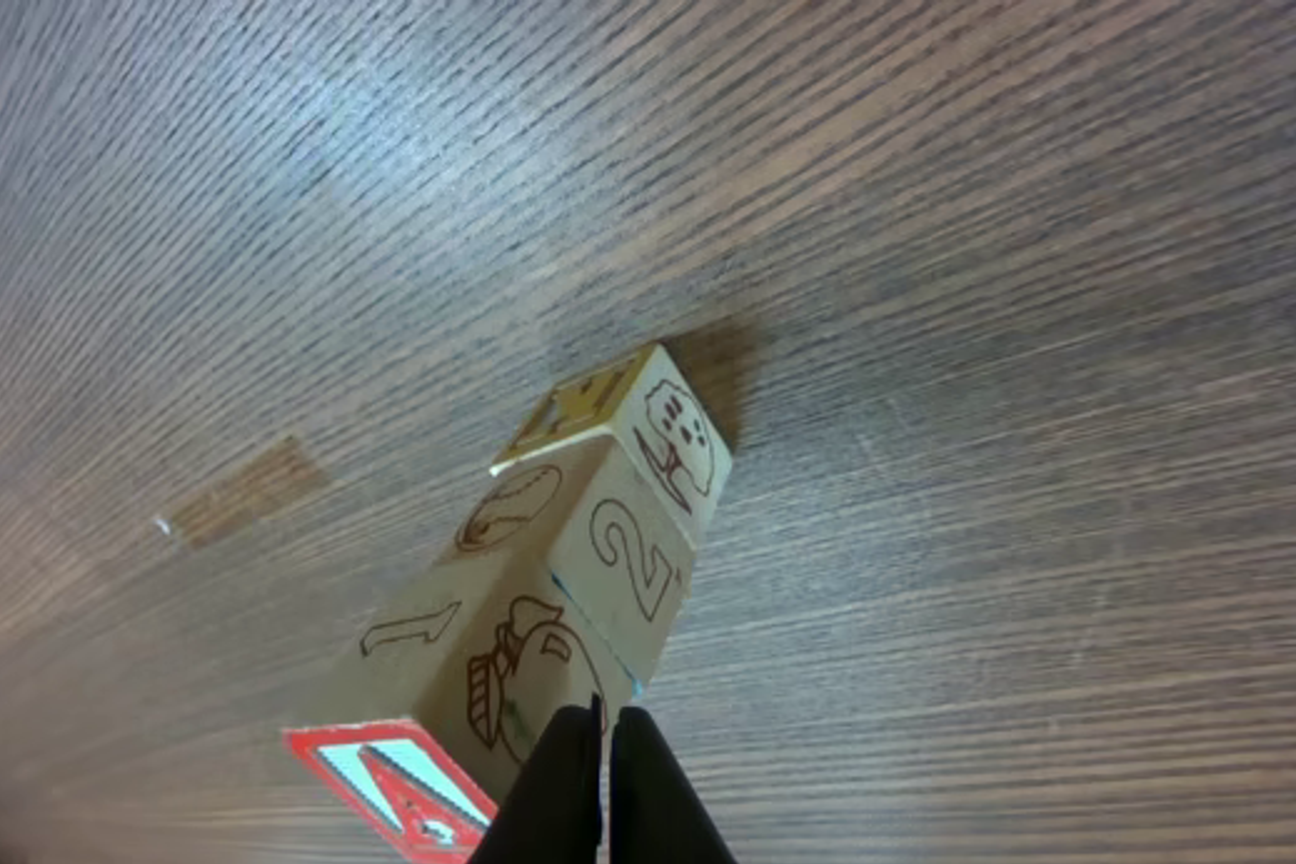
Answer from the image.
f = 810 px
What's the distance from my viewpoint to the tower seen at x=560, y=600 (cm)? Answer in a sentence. The depth of the tower seen at x=560, y=600 is 11.4 cm.
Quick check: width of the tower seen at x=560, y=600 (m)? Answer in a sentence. The real width of the tower seen at x=560, y=600 is roughly 0.037 m.
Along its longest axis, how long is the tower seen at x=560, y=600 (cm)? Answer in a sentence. The physical length of the tower seen at x=560, y=600 comes to roughly 9.2 cm.
